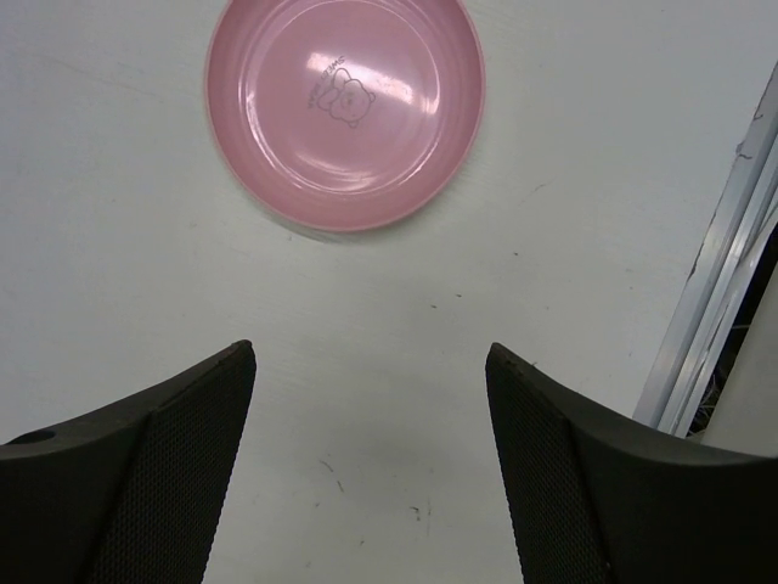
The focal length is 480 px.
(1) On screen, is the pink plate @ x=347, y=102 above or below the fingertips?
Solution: above
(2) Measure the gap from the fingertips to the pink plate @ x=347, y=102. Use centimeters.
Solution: 27.5
